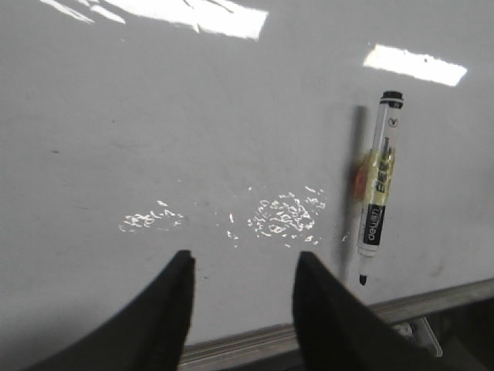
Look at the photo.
Does the hand's line of travel pass the marker @ (381, 158) at a distance of 0.04 m or less? Yes or no?
No
What's the along-axis gap between the gripper tips and the marker @ (381, 158)? Tell me briefly.
About 0.149 m along the axis.
